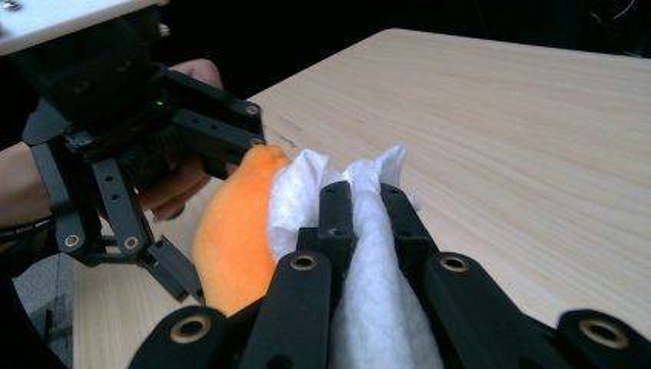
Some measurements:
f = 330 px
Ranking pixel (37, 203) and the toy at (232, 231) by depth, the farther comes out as pixel (37, 203).
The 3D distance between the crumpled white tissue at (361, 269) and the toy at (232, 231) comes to 5 cm.
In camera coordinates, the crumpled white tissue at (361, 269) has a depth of 7 cm.
